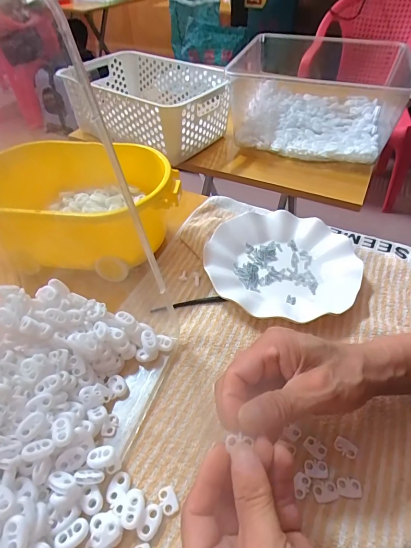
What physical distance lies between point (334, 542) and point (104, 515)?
163 mm

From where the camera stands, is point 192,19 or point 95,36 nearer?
point 192,19

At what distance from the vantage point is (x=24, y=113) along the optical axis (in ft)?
6.494

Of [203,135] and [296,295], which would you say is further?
[203,135]

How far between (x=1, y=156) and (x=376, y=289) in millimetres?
512

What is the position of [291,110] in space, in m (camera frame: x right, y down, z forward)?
(0.184, -0.349, 0.741)

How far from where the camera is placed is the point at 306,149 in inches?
25.32

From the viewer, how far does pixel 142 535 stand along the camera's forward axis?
0.246 meters

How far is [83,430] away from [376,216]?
1376 millimetres

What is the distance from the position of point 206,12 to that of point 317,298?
140.7 centimetres

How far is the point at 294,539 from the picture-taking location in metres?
0.217

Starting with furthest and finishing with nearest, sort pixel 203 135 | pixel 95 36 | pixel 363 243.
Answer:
pixel 95 36 → pixel 203 135 → pixel 363 243

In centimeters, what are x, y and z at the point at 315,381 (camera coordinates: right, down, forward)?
(7.5, 7.4, 23.7)

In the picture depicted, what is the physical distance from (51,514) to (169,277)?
258mm

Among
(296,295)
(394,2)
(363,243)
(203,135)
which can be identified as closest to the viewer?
(296,295)

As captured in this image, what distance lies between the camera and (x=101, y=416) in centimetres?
29.3

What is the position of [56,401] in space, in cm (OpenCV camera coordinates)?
(-12.4, 10.6, 29.0)

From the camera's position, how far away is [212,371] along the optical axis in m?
0.340

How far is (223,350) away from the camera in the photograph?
35.6 cm

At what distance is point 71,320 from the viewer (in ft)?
1.075

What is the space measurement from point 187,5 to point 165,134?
3.608ft

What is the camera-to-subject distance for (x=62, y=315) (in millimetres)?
324
